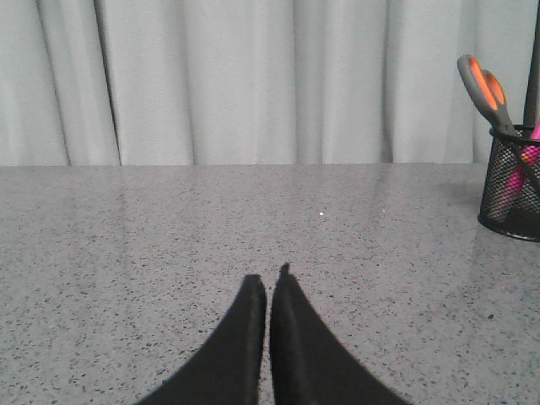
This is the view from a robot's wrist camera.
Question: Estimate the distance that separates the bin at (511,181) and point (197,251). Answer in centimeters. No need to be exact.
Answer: 30 cm or so.

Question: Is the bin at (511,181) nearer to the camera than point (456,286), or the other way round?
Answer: Point (456,286) is nearer.

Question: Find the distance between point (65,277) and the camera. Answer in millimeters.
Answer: Point (65,277) sits about 325 mm away.

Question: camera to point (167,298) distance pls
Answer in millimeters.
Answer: Its depth is about 298 mm.

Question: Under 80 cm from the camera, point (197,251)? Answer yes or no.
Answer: Yes.

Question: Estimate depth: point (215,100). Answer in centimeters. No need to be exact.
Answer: I'd estimate 62 cm.

